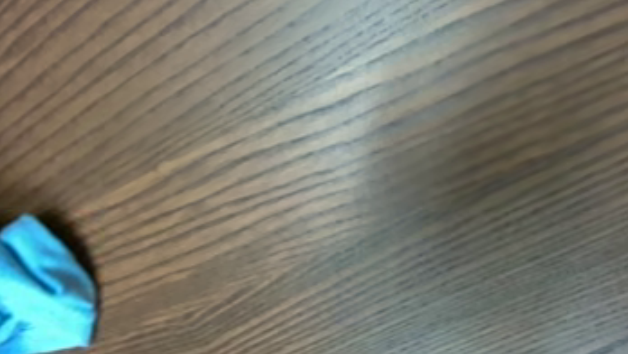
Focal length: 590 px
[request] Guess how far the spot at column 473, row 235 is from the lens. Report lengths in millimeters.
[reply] 263
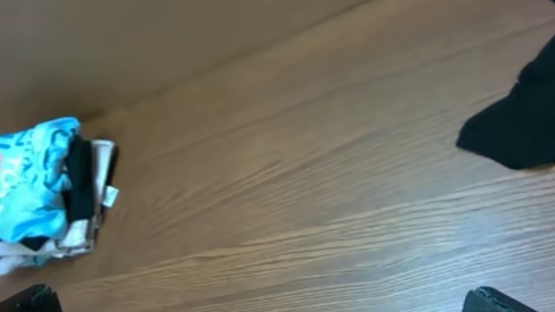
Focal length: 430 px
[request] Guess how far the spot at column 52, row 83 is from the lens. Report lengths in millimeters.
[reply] 830
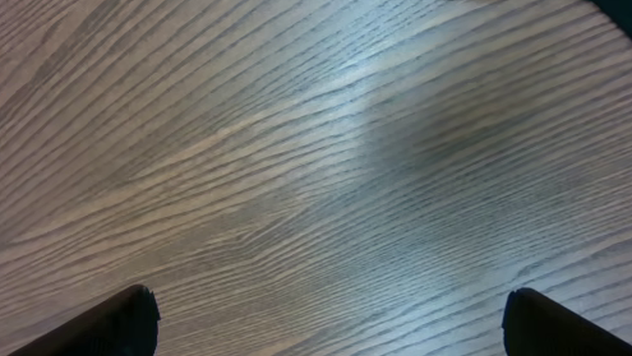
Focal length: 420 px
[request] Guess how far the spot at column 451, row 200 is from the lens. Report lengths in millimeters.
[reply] 262
